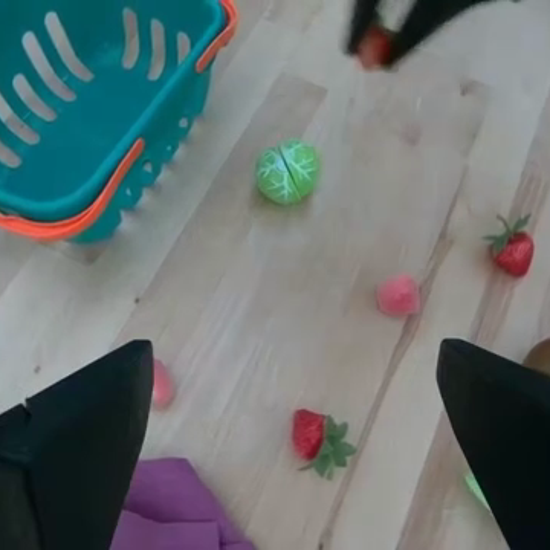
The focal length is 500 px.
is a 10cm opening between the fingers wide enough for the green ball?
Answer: Yes
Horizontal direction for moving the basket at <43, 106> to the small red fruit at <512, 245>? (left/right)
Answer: Right
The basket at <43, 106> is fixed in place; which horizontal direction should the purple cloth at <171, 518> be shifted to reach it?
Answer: Left
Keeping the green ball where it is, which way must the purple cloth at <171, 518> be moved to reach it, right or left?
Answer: Right
